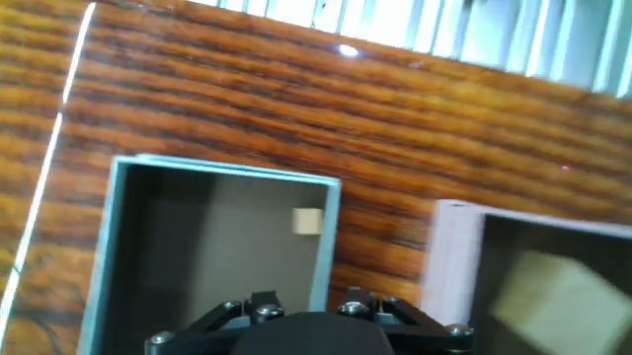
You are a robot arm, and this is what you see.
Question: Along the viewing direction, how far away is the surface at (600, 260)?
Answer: About 364 mm

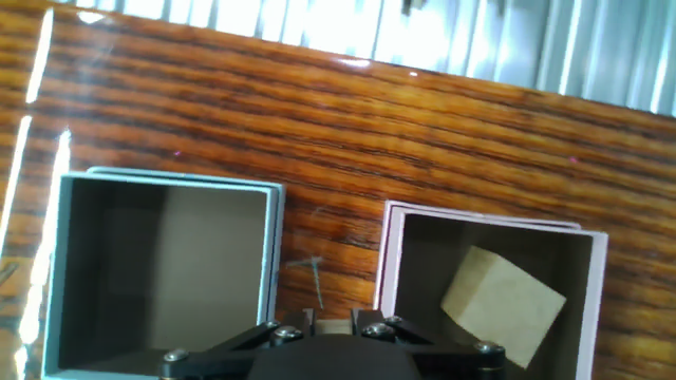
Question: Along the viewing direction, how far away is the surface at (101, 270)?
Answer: About 400 mm

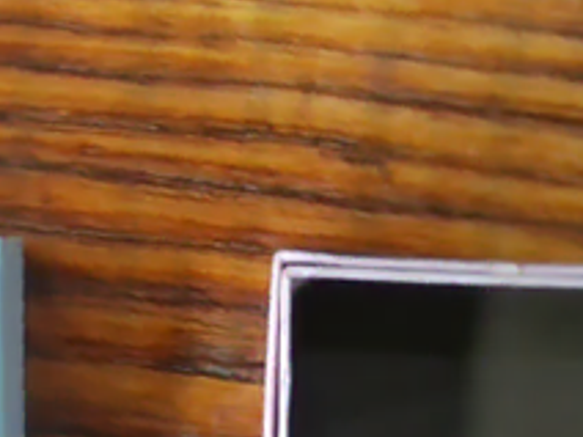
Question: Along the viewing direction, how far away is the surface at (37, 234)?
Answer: About 417 mm

